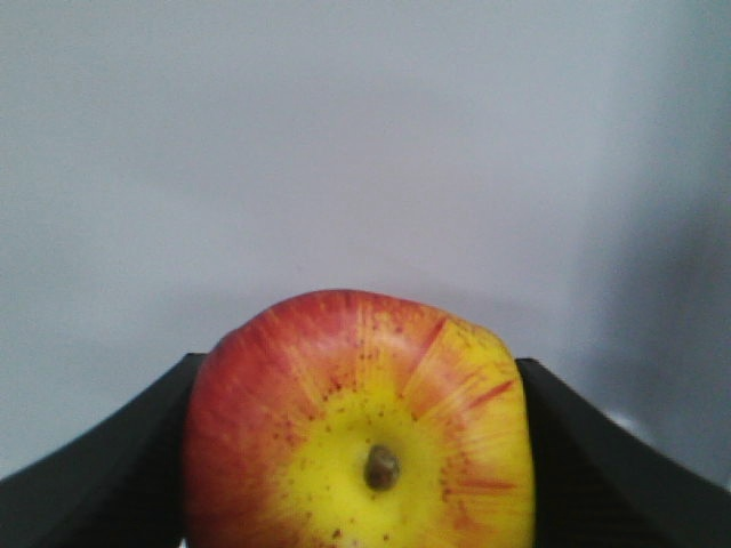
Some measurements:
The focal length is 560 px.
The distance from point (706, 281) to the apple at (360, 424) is 124 mm.
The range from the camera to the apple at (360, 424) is 82 mm.
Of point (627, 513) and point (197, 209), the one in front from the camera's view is point (627, 513).
